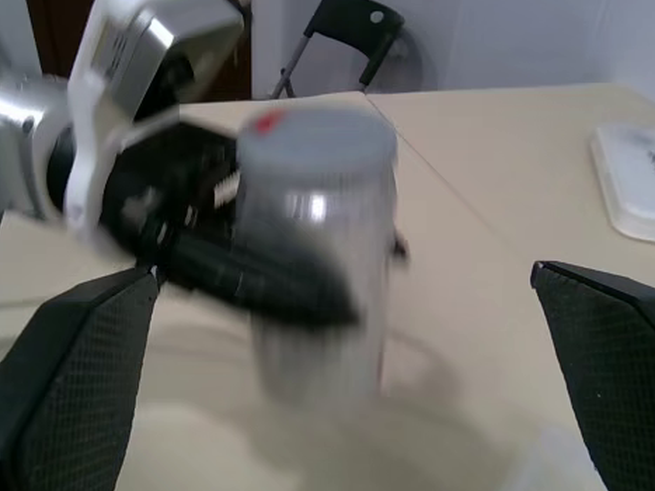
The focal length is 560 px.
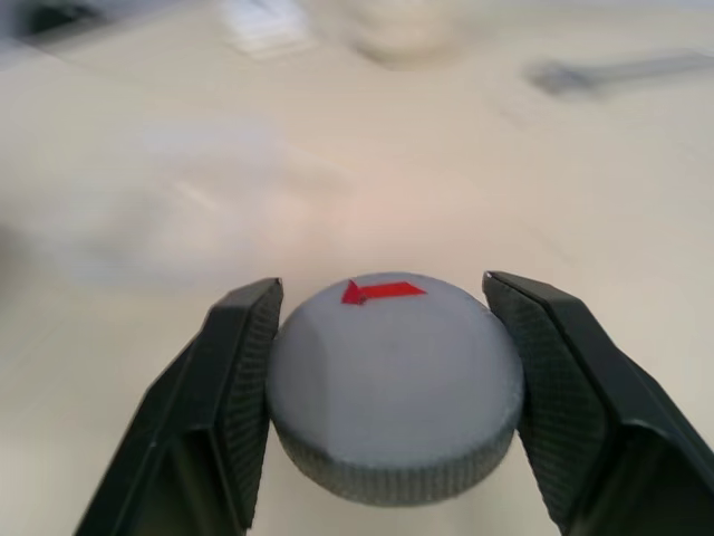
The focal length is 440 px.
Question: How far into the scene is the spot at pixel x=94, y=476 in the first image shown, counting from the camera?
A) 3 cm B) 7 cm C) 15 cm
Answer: B

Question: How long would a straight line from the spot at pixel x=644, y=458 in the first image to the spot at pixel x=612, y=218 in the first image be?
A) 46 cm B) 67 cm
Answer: A

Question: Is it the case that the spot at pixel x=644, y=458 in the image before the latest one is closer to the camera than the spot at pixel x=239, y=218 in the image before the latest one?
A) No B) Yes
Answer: B

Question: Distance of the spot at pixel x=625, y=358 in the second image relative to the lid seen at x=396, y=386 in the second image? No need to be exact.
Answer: 3 cm

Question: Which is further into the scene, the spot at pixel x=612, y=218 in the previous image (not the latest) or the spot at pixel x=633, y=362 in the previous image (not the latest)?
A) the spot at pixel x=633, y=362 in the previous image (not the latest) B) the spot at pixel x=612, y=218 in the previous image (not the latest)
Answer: B

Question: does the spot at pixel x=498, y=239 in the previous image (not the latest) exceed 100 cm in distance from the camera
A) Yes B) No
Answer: B

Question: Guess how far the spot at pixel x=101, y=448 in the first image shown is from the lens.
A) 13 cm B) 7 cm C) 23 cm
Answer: B

